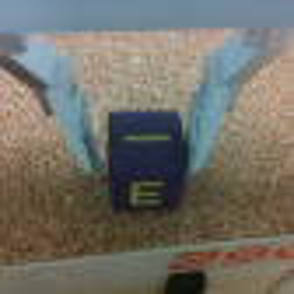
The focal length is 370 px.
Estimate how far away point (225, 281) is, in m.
0.241
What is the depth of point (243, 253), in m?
0.195
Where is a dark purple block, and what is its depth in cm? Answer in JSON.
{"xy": [148, 152], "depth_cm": 17.4}
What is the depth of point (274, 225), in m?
0.183
